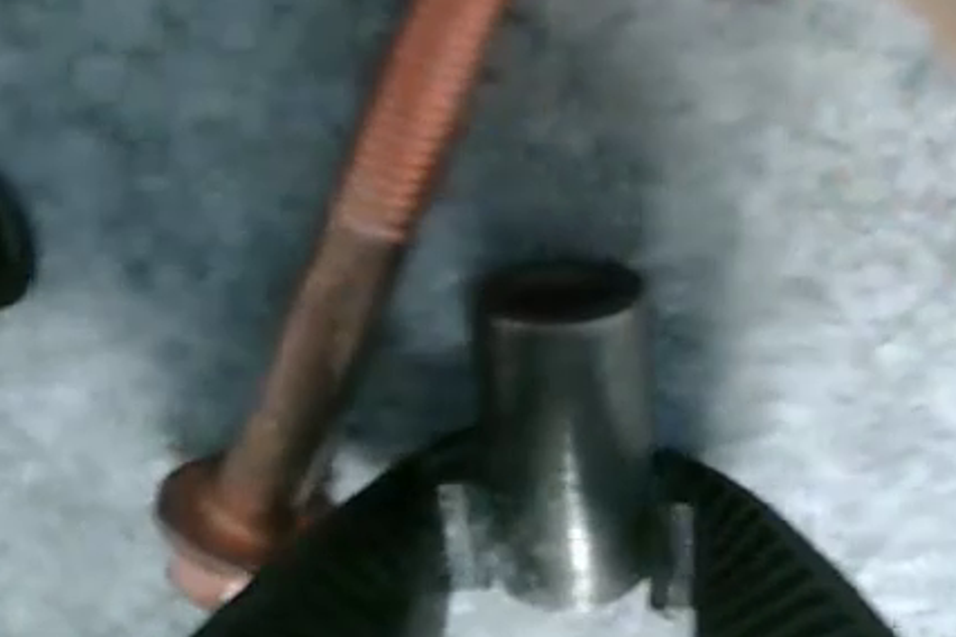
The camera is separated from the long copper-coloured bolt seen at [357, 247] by 10.2 centimetres.
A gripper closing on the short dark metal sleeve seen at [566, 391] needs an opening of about 1.8 centimetres.
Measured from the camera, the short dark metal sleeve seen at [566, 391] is 9.7 centimetres away.
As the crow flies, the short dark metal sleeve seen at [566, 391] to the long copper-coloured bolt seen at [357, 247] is 2.6 centimetres.
